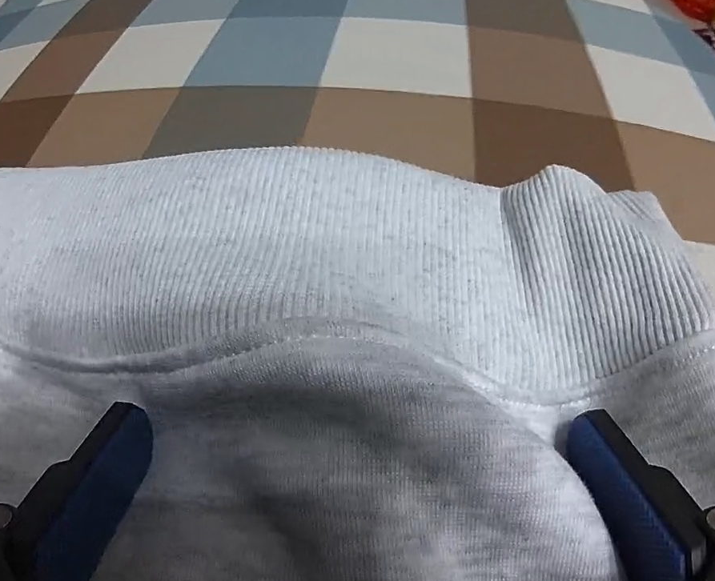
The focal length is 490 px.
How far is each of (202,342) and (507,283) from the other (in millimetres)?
67

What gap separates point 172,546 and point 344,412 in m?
0.045

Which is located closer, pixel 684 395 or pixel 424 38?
pixel 684 395

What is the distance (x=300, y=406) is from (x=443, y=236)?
0.049m

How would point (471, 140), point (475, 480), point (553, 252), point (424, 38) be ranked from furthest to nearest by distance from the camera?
point (424, 38) > point (471, 140) > point (553, 252) > point (475, 480)

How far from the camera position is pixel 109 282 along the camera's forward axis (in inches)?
4.01

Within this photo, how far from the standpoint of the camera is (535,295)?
0.108 metres

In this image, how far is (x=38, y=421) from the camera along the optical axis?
0.317 feet

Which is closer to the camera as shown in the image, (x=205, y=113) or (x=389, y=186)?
(x=389, y=186)

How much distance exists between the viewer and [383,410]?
0.086m

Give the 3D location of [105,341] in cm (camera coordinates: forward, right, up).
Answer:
(9.8, -5.5, -1.2)

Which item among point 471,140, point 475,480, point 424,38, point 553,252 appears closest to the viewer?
point 475,480

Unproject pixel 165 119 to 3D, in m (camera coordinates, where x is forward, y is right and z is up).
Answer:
(0.180, -0.078, 0.068)

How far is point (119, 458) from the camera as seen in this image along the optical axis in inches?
3.28

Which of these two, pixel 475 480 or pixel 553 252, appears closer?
pixel 475 480

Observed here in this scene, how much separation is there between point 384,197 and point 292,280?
0.031 m

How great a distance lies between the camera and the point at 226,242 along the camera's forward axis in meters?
0.103

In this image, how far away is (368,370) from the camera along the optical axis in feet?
0.289

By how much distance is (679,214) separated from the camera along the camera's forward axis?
15.0 centimetres

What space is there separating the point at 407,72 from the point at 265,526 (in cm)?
17.3

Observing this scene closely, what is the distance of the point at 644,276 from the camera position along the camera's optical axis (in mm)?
104

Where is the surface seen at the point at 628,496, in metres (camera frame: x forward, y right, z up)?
(0.072, 0.047, -0.037)

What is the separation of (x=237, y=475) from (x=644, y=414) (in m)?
0.090
